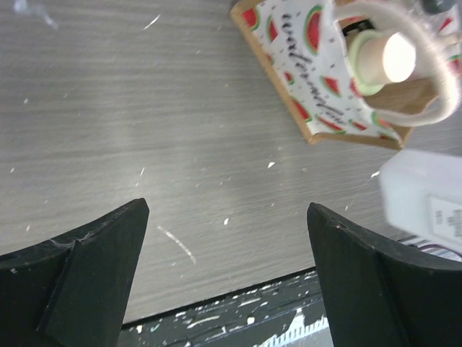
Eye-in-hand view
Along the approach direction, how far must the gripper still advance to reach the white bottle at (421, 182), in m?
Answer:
0.064
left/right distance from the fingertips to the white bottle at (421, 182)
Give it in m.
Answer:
0.163 right
